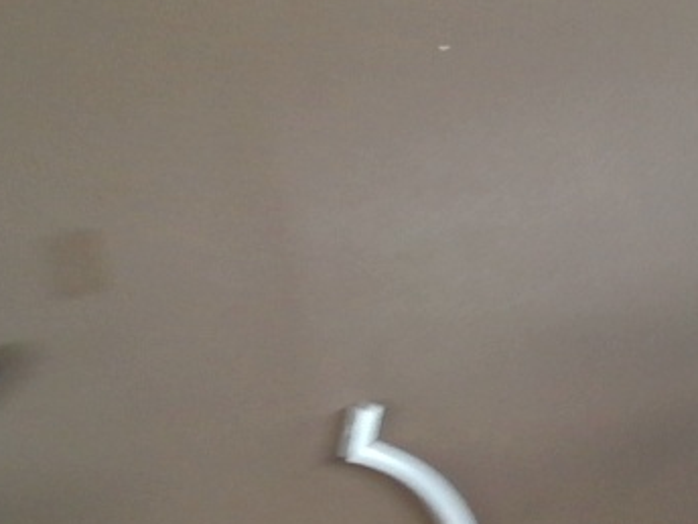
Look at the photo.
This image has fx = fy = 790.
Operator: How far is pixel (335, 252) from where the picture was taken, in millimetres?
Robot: 409 millimetres
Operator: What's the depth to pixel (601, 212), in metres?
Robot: 0.442 metres
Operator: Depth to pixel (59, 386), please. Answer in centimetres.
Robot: 37.5 centimetres
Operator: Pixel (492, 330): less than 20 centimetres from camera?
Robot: No
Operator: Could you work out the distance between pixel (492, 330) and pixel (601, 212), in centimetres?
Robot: 9.6 centimetres
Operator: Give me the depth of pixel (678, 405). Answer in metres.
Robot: 0.439 metres
